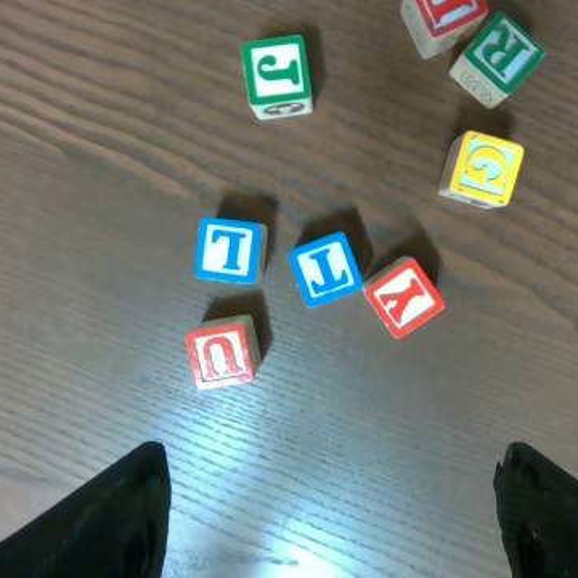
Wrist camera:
Q1. Give your best guess for how wide the red-faced cube at column 223, row 339 is.
1: 2.9 in 2: 1.4 in
A1. 2: 1.4 in

Q2. Please work out how wide the block at column 273, row 56 is.
1: 3.3 in 2: 2.0 in 3: 5.4 in 4: 1.2 in
A2. 4: 1.2 in

Q3. How far should the jaws open to grab the yellow cube at column 484, row 158?
1: 1.3 in 2: 0.5 in 3: 0.8 in 4: 2.2 in
A3. 1: 1.3 in

